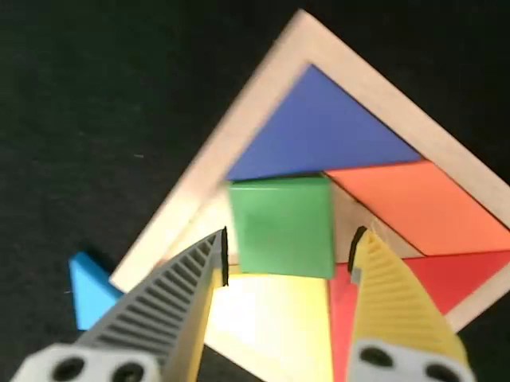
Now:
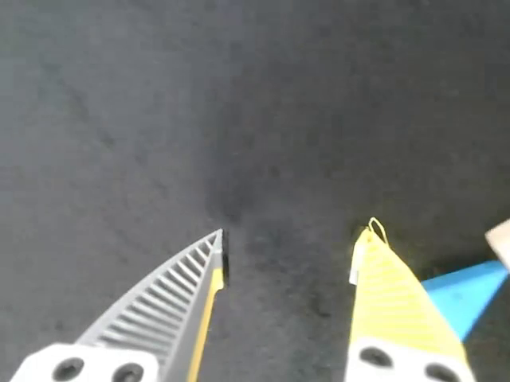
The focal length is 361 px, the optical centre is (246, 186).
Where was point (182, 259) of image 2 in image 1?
on the gripper
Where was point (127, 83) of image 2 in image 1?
out of view
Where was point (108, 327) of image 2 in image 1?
on the gripper
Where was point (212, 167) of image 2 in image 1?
out of view
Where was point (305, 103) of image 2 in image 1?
out of view
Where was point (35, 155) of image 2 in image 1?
out of view
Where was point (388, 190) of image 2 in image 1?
[41, 255]
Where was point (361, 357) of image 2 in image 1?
on the gripper
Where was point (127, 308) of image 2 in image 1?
on the gripper
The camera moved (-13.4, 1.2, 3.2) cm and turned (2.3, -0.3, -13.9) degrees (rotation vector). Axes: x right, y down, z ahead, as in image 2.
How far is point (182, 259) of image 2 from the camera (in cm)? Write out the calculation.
In image 1: it moves with the camera, so can't triangulate
Estimated depth ≈ 10.7 cm
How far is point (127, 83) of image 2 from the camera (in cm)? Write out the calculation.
In image 1: out of view, so can't triangulate
Estimated depth ≈ 12.1 cm
